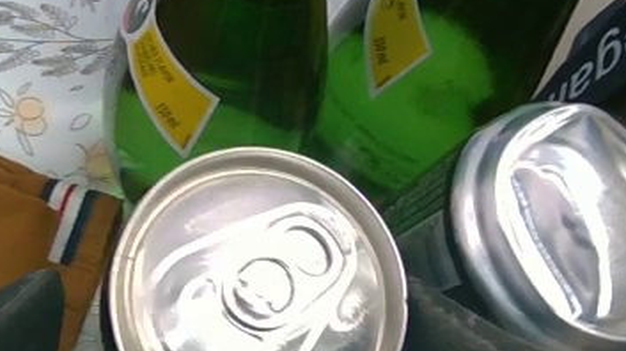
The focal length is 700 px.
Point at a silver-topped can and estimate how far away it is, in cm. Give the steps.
Pixel: (254, 293)
Endpoints: (105, 300), (405, 300)
Span in pixels = 405 - 105 = 300 px
Real span ~ 5.5 cm
Depth = focal length * real span / span in pixels = 700 * 5.5 / 300 = 12.8 cm
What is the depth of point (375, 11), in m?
0.193
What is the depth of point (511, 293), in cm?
13.0
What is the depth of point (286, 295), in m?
0.126
